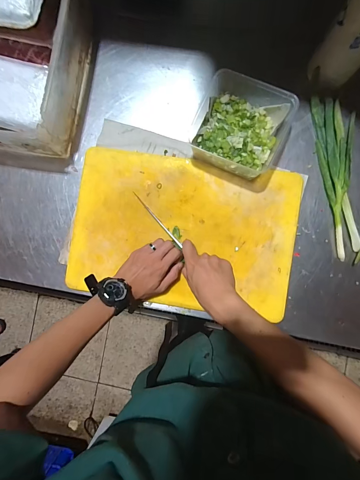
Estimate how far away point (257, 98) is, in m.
0.478
